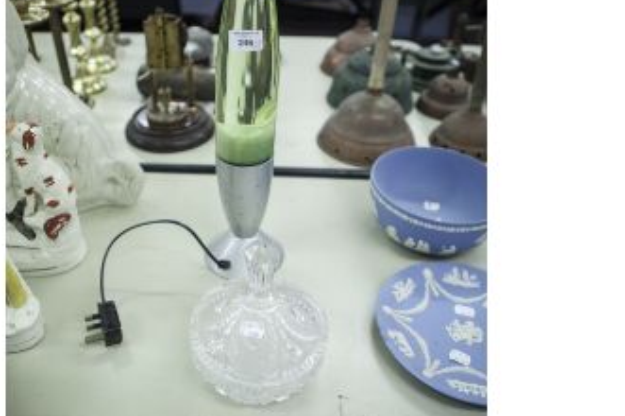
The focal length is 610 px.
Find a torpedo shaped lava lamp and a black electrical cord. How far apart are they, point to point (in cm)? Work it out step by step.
Torpedo shaped lava lamp: at (246, 87), depth ≈ 55.8 cm
Black electrical cord: at (108, 309), depth ≈ 59.9 cm
Offset in the image plane ≈ 25.0 cm
Depth offset = 59.9 - 55.8 = 4.1 cm
Straight-line distance = sqrt(offset in the image plane^2 + depth offset^2) = sqrt(25.0^2 + 4.1^2) = 25.3 cm
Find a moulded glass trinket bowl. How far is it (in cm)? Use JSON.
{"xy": [257, 335], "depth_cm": 54.6}
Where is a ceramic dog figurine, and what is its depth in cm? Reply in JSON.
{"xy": [40, 207], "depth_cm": 63.1}
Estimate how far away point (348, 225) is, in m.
0.750
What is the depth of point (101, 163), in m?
0.722
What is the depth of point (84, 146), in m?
0.699
